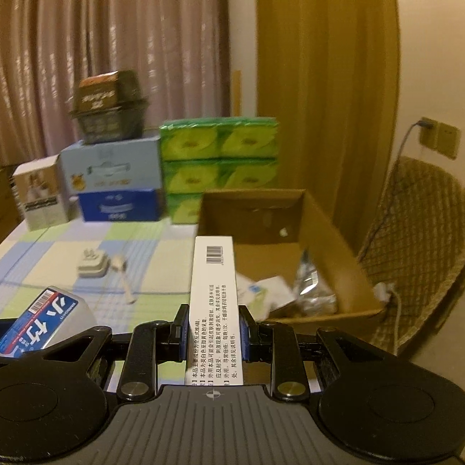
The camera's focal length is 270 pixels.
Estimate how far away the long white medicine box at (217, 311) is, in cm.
12.7
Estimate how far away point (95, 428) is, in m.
0.041
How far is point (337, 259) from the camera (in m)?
0.367
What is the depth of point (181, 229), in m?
0.646
